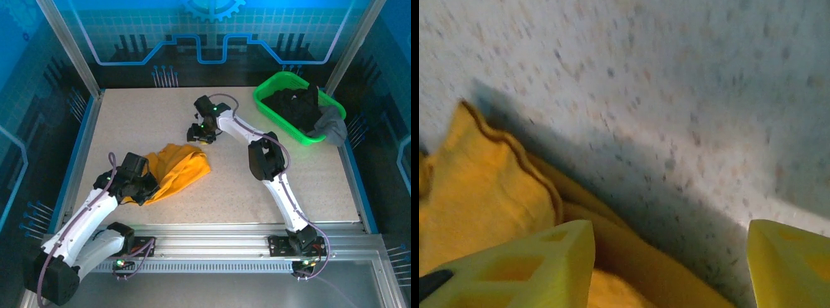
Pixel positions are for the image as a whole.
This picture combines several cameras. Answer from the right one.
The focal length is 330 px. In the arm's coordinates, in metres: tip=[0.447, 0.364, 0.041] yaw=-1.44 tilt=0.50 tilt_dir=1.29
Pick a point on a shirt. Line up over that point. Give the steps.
Shirt: pixel (474, 195)
Where the gripper would land: (701, 195)
Error right in the image ≈ -0.108 m
Error up in the image ≈ -0.017 m
Image right, in the arm's axes = (cos(yaw), sin(yaw)) = (cos(-1.44), sin(-1.44)) = (0.130, -0.991)
Image up, in the arm's axes = (-sin(yaw), cos(yaw)) = (0.991, 0.130)
Move = error right · image right + error up · image up = -0.108 · (0.130, -0.991) + (-0.017) · (0.991, 0.130) = (-0.031, 0.105) m
New position = tip + move = (0.447, 0.364) + (-0.031, 0.105) = (0.416, 0.469) m
Length of the move = √((-0.031)² + 0.105²) = 0.109 m
Lined up to begin with (within 0.02 m)? 0.109 ≥ 0.02, so no
